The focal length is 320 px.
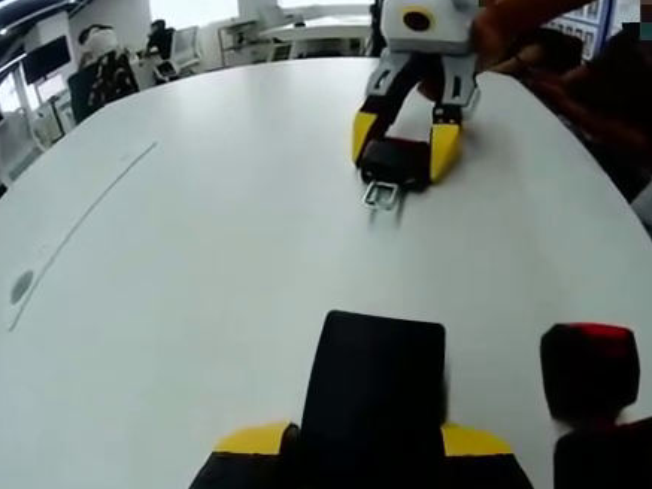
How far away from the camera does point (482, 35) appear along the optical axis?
8.71 inches

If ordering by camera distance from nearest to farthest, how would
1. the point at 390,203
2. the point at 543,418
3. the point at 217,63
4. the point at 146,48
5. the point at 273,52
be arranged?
the point at 543,418
the point at 390,203
the point at 273,52
the point at 146,48
the point at 217,63

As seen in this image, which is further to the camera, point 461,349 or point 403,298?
point 403,298

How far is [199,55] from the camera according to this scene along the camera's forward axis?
10.559 feet

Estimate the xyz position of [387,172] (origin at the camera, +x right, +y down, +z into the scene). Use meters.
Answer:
(0.044, -0.053, 0.224)

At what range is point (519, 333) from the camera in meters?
0.140

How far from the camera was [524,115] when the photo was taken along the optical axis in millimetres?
368

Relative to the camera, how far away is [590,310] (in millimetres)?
142

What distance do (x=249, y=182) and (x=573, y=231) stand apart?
0.270 m

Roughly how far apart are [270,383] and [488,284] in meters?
0.132

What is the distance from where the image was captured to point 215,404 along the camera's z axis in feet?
0.429

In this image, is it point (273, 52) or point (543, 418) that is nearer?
point (543, 418)

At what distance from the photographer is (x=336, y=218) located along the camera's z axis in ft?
0.714

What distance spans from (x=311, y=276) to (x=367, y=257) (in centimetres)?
3.6

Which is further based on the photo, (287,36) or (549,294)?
(287,36)

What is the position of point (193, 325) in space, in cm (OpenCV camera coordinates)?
(-7.7, 4.4, 16.5)

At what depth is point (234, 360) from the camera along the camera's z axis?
147 mm

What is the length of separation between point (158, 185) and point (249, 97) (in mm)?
252

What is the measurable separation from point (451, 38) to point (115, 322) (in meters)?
0.328

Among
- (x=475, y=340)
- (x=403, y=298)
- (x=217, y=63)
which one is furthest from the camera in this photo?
(x=217, y=63)

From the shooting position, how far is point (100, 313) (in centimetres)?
17.6

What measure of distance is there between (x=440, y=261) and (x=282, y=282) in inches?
3.74

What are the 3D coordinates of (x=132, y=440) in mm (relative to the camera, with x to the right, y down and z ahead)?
(-103, 95, 116)
